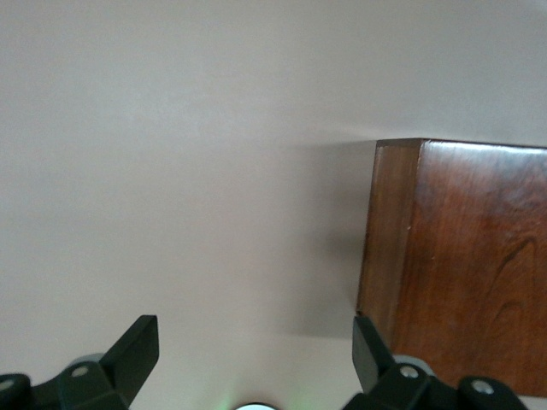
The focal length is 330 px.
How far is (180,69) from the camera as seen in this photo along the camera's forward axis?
0.599 m

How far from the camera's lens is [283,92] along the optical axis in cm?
60.0

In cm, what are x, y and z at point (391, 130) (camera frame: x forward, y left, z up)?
(60.5, -21.2, 14.4)

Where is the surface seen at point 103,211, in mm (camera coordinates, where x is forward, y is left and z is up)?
(653, 342, -5)

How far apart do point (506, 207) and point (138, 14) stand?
0.659 m

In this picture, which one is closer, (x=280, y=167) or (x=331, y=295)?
(x=280, y=167)

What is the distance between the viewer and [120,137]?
24.64 inches

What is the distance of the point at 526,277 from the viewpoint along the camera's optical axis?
16.88 inches

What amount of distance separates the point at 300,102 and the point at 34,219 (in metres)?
0.577

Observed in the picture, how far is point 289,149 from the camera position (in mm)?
618

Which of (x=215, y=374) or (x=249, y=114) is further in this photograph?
(x=215, y=374)

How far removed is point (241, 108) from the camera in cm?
60.9

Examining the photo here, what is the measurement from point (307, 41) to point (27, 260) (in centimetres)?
70.4

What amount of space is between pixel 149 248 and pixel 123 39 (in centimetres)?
39.2

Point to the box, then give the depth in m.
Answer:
(461,257), 0.425 m

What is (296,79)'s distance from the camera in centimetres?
59.6

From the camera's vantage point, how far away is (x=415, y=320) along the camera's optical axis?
1.455ft

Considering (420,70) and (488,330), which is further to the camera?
(420,70)
